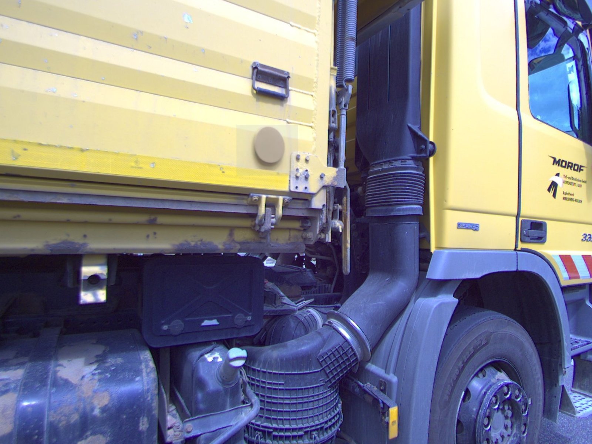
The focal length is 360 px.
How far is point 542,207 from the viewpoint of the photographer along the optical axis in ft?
6.60

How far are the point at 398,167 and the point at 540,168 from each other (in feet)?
3.15

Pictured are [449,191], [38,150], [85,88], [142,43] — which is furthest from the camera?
[449,191]

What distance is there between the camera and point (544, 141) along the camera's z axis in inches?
79.3

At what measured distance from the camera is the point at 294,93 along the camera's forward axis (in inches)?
49.0

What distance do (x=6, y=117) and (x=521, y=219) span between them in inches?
85.5

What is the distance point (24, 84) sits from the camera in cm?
110

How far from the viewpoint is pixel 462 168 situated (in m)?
1.61

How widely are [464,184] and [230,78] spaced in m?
1.01

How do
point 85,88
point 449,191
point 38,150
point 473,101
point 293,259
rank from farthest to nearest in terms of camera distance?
point 293,259, point 473,101, point 449,191, point 85,88, point 38,150

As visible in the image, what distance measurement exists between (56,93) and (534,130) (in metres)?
2.18

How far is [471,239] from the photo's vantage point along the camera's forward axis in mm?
1533

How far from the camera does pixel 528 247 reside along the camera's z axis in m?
1.92

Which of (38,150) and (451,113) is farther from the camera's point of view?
(451,113)

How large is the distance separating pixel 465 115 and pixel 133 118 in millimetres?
1275

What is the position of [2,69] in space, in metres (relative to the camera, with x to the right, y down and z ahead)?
(-0.83, -0.42, 1.06)

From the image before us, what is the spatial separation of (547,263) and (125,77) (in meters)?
2.41

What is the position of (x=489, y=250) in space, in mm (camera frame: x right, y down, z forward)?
(930, 132, 1723)

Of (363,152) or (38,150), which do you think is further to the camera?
(363,152)

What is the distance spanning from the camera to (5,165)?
1.05 m

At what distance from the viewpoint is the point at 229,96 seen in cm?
112

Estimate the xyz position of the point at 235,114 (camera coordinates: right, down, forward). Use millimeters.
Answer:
(-228, -389, 1387)
